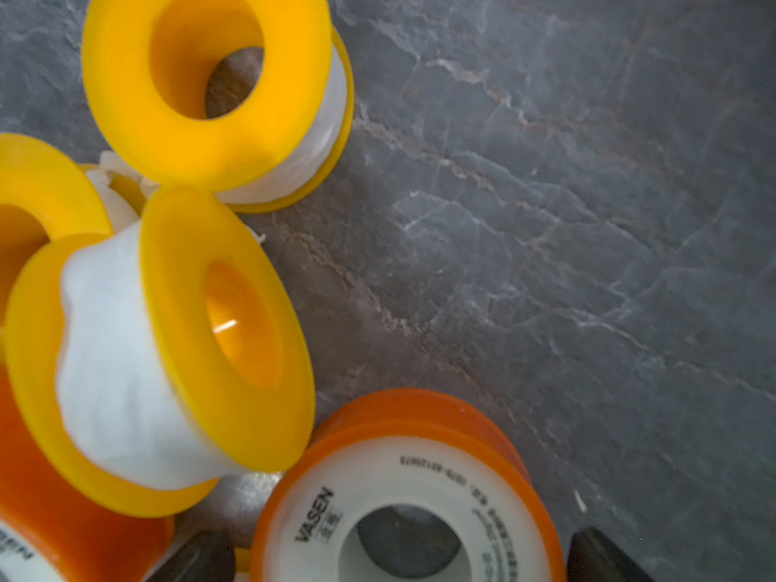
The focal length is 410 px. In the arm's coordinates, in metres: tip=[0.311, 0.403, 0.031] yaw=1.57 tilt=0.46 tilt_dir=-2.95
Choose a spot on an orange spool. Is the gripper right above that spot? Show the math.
Orange spool: pixel (509, 554)
Spot straight below the gripper: (408, 508)
Error right in the picture: about 0.025 m
Error up in the picture: about 0.001 m
Picture right, in the arm's axes = (cos(yaw), sin(yaw)) = (cos(1.57), sin(1.57)) = (0.001, 1.000)
Picture up, in the arm's axes = (-sin(yaw), cos(yaw)) = (-1.000, 0.001)
Move = error right * picture right + error up * picture up = 0.025 * (0.001, 1.000) + 0.001 * (-1.000, 0.001) = (-0.001, 0.025) m
Target = tip + move = (0.311, 0.403) + (-0.001, 0.025) = (0.310, 0.428) m
Distance to move = sqrt((-0.001)^2 + 0.025^2) = 0.025 m
Lined up (within 0.02 m)? 0.025 >= 0.02, so no
